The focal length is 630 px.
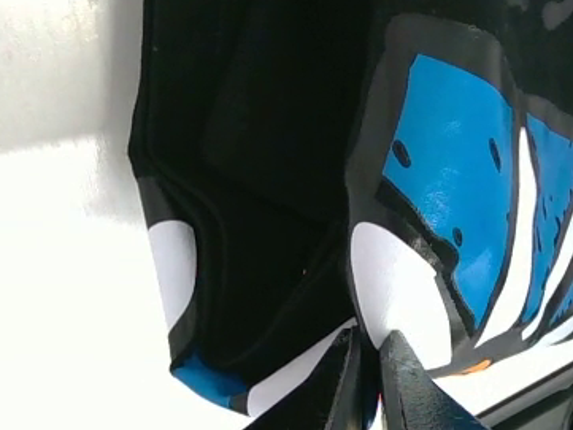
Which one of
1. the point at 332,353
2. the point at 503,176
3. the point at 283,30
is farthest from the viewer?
the point at 283,30

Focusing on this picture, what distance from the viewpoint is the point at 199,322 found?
179 mm

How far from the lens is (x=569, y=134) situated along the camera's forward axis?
0.199 metres

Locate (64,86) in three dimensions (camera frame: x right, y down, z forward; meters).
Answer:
(-0.055, -0.031, 0.166)

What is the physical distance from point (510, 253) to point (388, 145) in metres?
0.051

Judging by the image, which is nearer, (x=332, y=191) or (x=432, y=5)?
(x=432, y=5)

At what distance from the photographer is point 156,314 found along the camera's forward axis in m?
0.210

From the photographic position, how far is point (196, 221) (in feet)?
0.585

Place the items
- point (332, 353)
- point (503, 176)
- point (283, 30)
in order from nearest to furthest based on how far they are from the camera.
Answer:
1. point (332, 353)
2. point (503, 176)
3. point (283, 30)

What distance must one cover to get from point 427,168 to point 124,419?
151 millimetres

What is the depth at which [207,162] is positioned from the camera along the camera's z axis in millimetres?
177

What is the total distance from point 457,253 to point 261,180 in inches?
2.45

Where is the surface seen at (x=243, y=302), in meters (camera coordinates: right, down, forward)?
(-0.013, 0.025, 0.178)

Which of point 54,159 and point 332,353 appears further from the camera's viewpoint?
point 54,159

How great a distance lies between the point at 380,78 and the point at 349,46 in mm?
40

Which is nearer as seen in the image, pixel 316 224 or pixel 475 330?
pixel 475 330

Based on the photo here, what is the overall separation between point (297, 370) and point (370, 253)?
4.9cm

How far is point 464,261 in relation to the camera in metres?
0.143

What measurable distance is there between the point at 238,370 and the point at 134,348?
5.6cm

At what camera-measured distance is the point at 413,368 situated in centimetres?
10.9

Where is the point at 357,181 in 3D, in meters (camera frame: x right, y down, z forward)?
(0.014, -0.007, 0.130)

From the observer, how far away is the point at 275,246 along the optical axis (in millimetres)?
179

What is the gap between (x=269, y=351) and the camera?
0.166 metres
